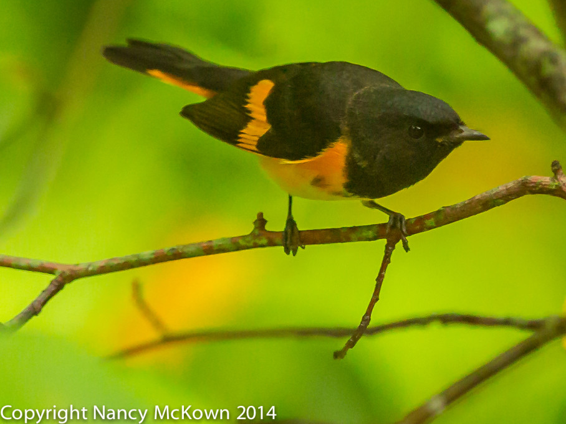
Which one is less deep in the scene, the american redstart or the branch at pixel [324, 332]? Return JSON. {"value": "branch"}
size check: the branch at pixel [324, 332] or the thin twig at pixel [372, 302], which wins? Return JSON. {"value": "branch"}
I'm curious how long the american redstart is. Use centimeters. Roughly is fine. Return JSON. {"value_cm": 14}
